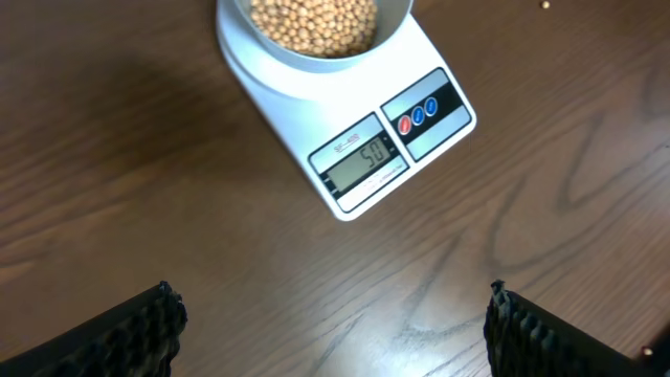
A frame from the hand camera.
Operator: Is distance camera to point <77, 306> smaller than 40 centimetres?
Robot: yes
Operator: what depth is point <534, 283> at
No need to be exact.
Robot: approximately 30 centimetres
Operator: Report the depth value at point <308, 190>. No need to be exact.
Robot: approximately 28 centimetres
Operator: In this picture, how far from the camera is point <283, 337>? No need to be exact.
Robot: approximately 26 centimetres
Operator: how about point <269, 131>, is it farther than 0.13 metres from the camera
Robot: yes
